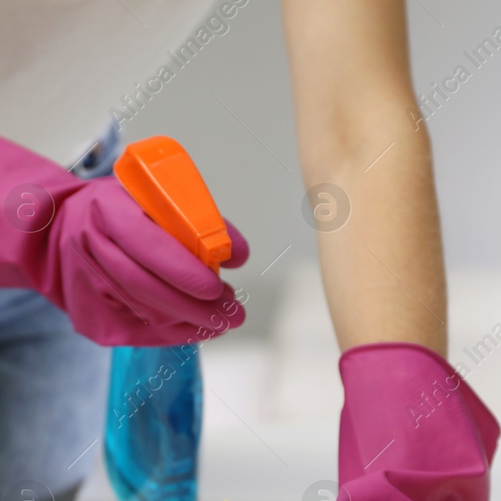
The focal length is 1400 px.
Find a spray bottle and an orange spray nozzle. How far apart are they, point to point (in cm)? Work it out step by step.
Spray bottle: pixel (162, 372), depth ≈ 93.1 cm
Orange spray nozzle: pixel (175, 197), depth ≈ 77.6 cm
Difference in the image plane ≈ 9.9 cm
Depth difference = 93.1 − 77.6 = 15.5 cm
Straight-line distance = √(difference in the image plane² + depth difference²) = √(9.9² + 15.5²) = 18.4 cm
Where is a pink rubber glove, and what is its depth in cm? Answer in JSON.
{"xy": [61, 245], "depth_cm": 84.3}
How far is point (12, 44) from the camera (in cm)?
101.3
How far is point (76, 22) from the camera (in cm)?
101.1
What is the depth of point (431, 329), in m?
0.855
